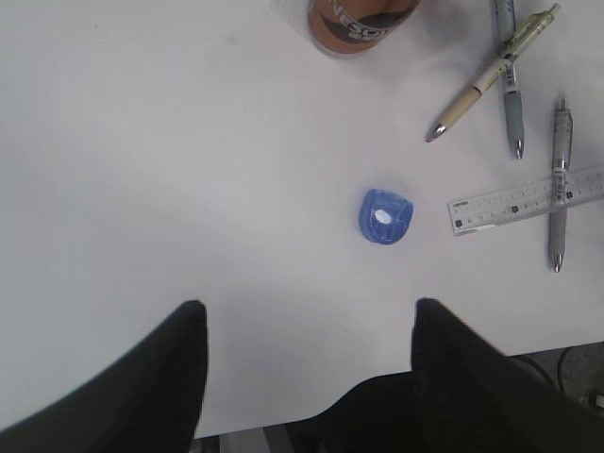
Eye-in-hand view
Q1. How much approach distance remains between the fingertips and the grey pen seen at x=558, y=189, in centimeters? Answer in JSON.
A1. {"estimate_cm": 27.8}

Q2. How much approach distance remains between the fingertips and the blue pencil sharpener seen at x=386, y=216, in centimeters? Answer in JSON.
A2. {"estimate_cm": 22.5}

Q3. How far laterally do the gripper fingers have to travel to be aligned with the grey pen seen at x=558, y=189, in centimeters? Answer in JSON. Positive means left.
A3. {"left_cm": -21.3}

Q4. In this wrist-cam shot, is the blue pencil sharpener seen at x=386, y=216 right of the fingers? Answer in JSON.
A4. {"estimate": true}

